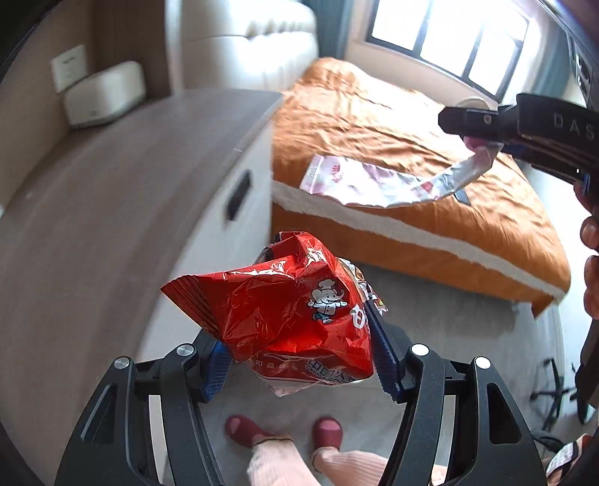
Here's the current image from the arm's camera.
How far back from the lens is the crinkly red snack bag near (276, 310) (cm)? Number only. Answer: 8.0
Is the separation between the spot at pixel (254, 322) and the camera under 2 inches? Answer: Nope.
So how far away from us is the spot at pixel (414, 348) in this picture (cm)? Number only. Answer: 6.9
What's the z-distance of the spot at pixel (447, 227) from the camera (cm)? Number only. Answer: 65.2
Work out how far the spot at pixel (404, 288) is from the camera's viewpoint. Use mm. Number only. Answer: 1032
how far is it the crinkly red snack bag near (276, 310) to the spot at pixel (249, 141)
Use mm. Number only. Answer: 203
